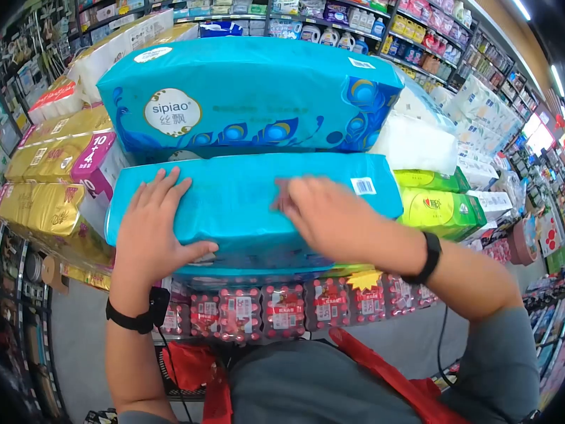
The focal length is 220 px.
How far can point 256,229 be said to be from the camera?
12.30 inches

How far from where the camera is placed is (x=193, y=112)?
11.60 inches

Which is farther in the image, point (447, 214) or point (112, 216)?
point (447, 214)

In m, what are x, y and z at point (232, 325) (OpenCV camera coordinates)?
(-0.201, 0.457, 0.772)

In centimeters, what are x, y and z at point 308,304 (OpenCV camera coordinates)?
(11.7, 41.4, 90.1)

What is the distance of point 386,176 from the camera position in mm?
384

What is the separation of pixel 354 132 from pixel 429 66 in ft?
9.805

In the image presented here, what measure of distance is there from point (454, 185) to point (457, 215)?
0.154 m

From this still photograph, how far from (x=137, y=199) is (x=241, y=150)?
201mm

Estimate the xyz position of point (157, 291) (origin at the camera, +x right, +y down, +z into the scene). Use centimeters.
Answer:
(-19.9, 12.8, 28.7)

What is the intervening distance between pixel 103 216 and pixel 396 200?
0.547 meters

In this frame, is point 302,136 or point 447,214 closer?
point 302,136

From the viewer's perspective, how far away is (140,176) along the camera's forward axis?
321mm

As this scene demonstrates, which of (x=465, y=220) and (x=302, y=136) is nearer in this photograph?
(x=302, y=136)

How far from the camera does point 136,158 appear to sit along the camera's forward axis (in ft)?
1.339

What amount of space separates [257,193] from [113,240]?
0.824 feet

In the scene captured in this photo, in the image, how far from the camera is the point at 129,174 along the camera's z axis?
1.026 ft

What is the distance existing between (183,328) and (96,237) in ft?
2.983

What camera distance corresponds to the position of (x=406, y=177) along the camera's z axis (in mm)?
585

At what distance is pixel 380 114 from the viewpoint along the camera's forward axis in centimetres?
32.8

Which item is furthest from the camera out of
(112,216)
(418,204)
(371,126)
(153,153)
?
(418,204)

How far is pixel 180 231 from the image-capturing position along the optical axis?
288mm

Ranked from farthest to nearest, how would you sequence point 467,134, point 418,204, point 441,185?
1. point 467,134
2. point 441,185
3. point 418,204
